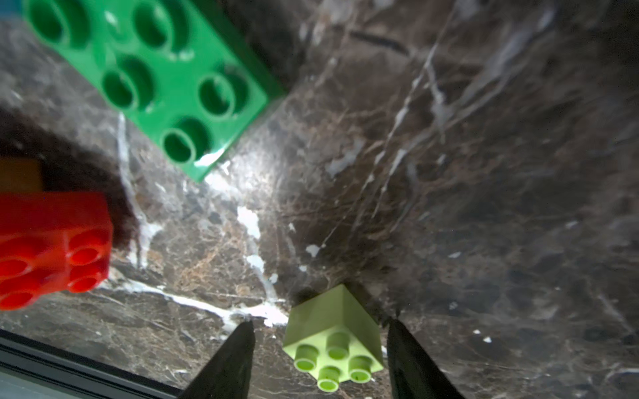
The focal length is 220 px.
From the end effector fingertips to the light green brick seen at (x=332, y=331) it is 1.1cm.
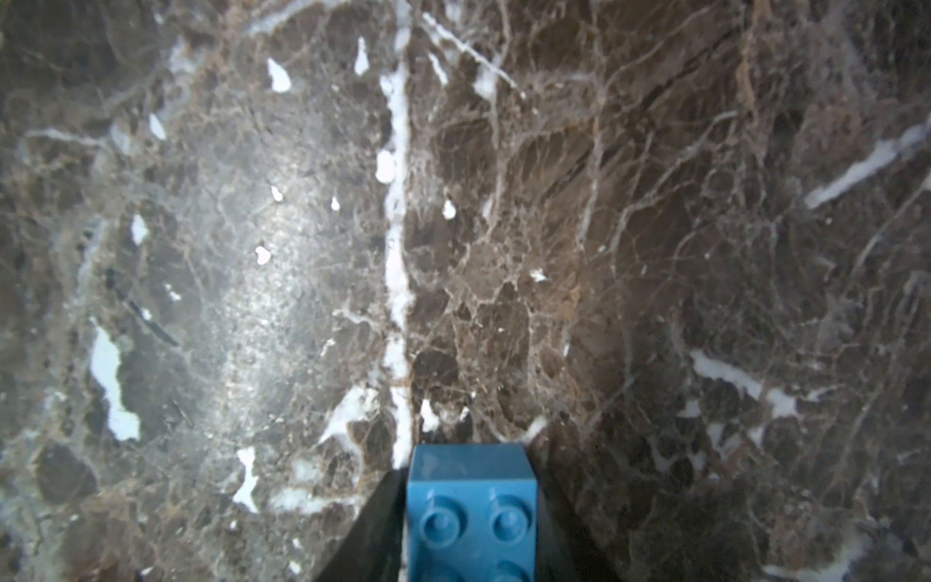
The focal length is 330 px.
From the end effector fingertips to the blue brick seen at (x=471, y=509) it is 1.8cm.
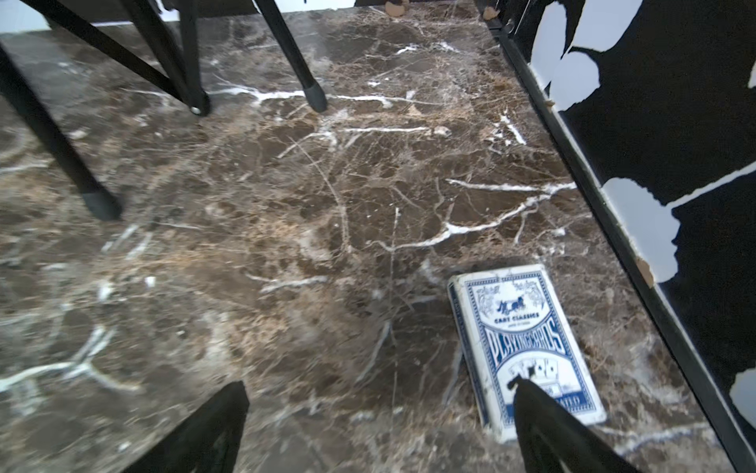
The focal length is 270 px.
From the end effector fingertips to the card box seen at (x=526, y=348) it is 12.2cm.
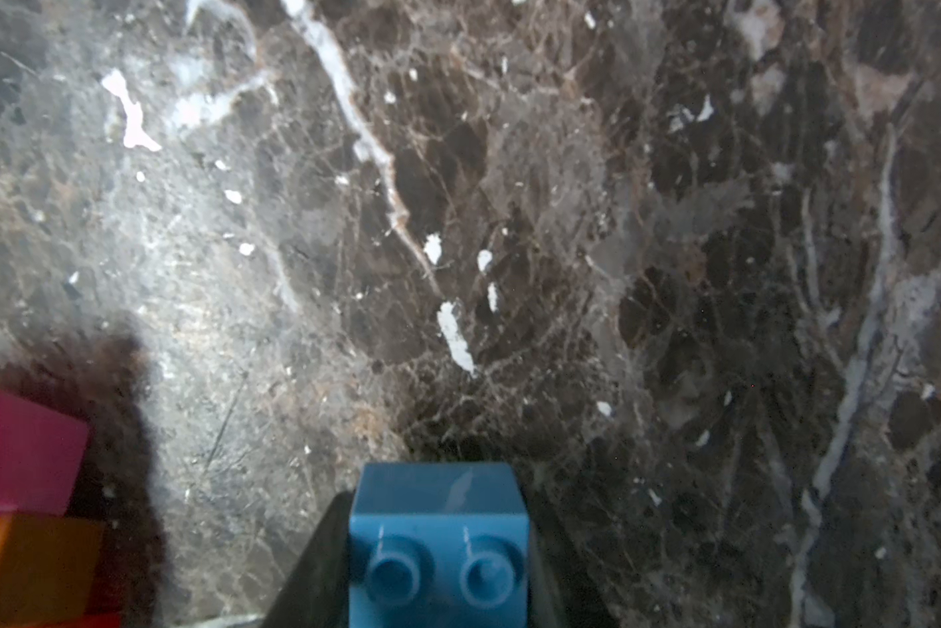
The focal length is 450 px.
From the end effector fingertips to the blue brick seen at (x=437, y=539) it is 1.8cm.
